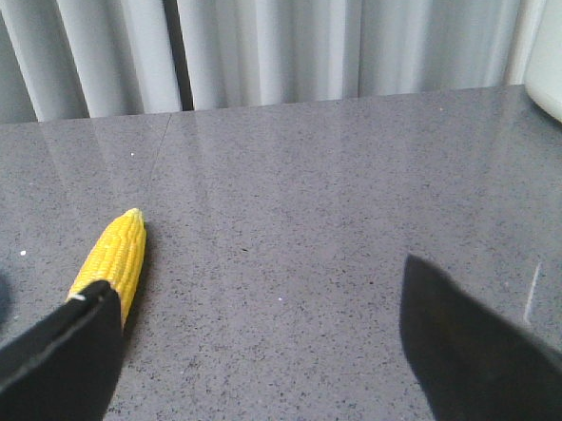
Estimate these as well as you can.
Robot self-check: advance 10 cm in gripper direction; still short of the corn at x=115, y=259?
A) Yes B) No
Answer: A
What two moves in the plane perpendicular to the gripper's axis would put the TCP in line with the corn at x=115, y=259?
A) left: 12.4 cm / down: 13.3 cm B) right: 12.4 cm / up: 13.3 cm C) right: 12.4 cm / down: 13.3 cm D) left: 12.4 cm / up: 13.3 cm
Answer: A
